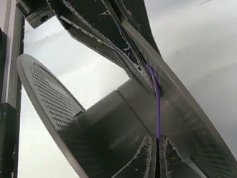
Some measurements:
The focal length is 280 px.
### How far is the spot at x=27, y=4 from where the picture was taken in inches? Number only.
7.5

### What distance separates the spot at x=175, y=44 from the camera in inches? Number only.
16.1

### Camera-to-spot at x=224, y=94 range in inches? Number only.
13.3

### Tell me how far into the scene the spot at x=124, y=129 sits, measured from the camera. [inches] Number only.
7.6

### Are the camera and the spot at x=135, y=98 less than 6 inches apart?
No.

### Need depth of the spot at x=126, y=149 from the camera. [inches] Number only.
7.4

